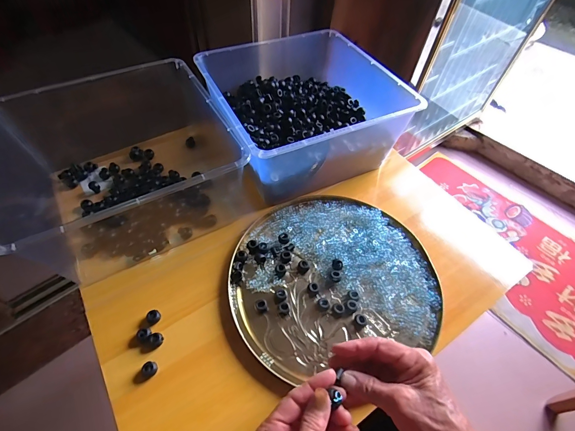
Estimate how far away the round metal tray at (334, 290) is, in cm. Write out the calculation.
Edge pixels: (227, 293), (442, 294)
Physical span ~ 31.9 cm
Span in pixels = sqrt((442 - 227)**2 + (294 - 293)**2) = 215 px
Focal length ~ 310 px
Depth = focal length * physical span / span in pixels = 310 * 31.9 / 215 = 46.0 cm
